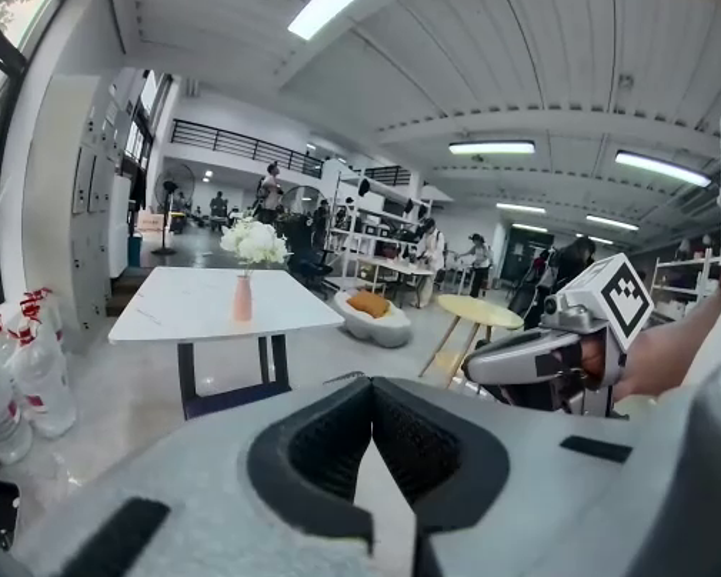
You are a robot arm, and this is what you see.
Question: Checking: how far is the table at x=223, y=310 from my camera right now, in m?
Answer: 0.63 m from the camera.

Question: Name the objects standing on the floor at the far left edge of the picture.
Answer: They are large clear plastic bottles with red tops.

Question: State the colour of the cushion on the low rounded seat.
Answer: The cushion is orange.

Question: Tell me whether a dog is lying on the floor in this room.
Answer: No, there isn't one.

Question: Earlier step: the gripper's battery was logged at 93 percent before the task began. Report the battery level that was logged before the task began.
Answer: 93 percent

